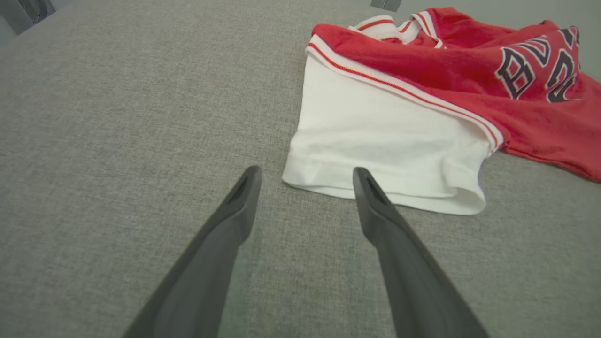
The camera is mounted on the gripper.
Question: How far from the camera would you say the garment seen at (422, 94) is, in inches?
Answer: Maybe 6.8 in.

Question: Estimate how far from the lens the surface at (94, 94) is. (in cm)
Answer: 14.8 cm from the camera.

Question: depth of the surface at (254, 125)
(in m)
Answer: Close to 0.149 m.

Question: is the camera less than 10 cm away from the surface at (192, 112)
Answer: No

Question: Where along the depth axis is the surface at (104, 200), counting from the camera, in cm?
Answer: Close to 11.3 cm.

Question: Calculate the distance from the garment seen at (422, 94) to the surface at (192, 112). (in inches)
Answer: Close to 6.6 in.

